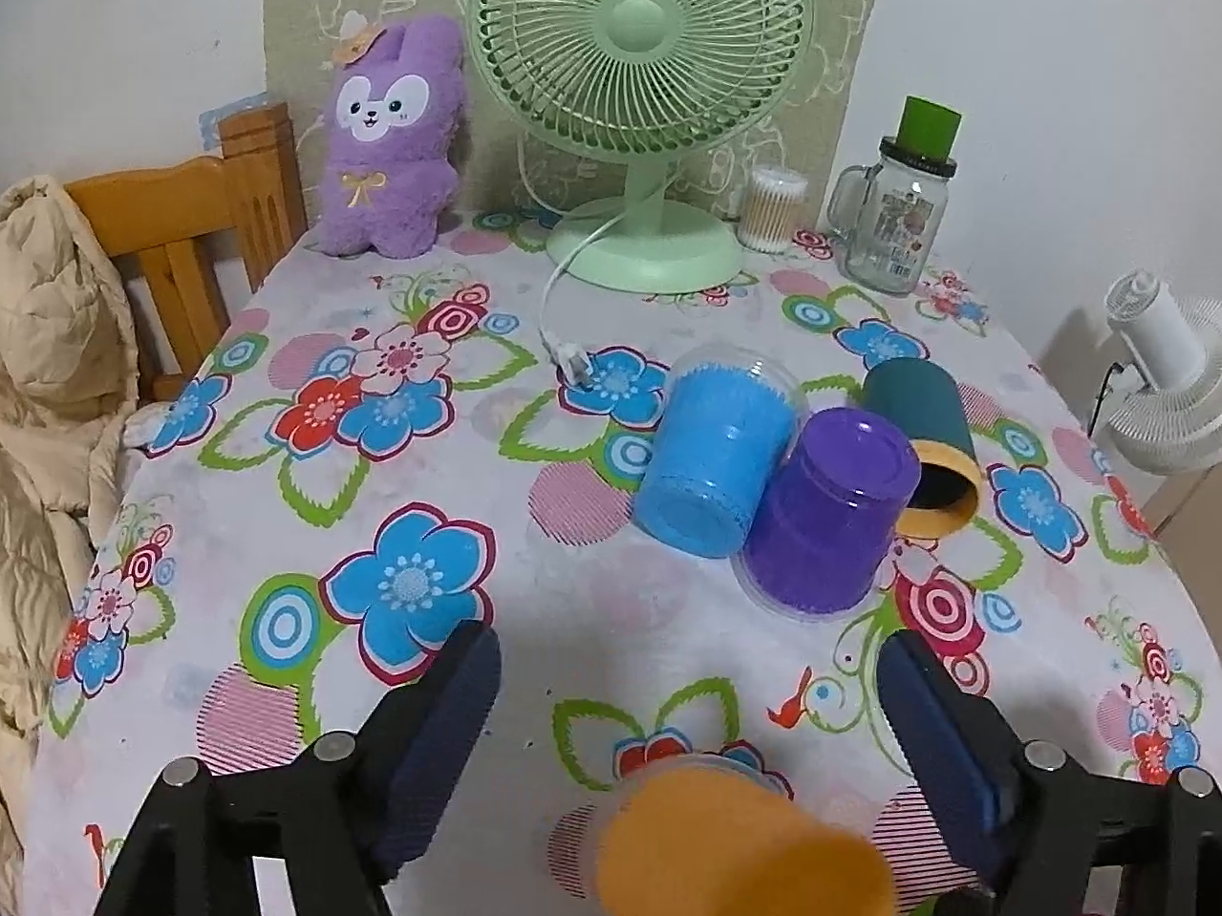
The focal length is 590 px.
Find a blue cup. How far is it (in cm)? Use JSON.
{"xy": [717, 456], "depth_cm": 25.3}
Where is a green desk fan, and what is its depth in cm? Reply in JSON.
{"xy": [645, 64], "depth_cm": 28.8}
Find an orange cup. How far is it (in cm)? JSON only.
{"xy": [747, 895], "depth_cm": 12.2}
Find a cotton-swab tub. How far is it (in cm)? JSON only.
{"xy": [771, 207], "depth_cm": 50.2}
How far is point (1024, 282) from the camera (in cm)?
67.9
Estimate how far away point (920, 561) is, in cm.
29.7
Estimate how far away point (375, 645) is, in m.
0.221
